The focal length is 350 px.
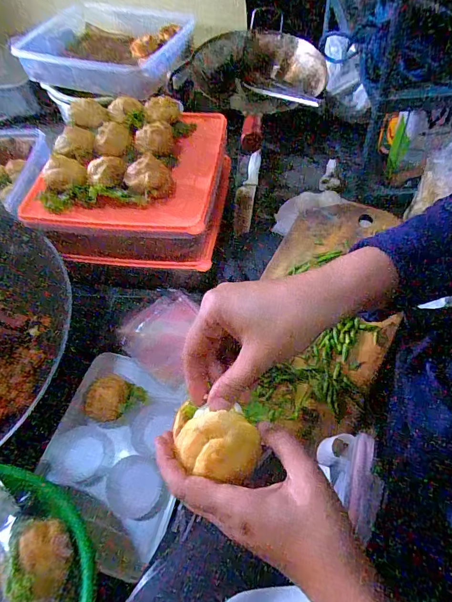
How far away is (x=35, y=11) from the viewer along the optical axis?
98.2 centimetres

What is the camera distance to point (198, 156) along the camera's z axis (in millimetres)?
590

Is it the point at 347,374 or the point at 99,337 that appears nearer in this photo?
the point at 347,374

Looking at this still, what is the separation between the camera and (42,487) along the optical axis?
39.3 cm

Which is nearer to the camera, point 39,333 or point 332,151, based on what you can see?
point 39,333

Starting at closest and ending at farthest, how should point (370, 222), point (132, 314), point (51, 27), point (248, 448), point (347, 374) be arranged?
point (248, 448), point (347, 374), point (370, 222), point (132, 314), point (51, 27)

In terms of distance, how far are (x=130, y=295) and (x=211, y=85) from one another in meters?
0.564

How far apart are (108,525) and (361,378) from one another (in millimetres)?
351

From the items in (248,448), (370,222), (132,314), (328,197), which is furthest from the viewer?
(328,197)

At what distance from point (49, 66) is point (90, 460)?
32.17 inches

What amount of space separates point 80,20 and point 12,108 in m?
0.306

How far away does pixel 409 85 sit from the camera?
574mm

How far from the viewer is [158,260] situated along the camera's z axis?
0.568m

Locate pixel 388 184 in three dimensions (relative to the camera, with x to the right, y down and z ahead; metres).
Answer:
(0.307, -0.221, 0.668)

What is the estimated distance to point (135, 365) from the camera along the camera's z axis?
54.8cm

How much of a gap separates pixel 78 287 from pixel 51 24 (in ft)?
2.703

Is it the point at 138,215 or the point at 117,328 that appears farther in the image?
the point at 117,328

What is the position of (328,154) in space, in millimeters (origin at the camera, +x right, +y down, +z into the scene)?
(208, -299, 721)

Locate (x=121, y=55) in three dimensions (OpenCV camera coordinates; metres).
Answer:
(-0.290, -0.682, 0.986)

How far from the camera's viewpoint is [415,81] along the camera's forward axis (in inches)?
22.35

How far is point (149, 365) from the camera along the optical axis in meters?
0.552

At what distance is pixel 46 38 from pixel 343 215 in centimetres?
100.2

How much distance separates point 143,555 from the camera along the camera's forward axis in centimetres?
42.4
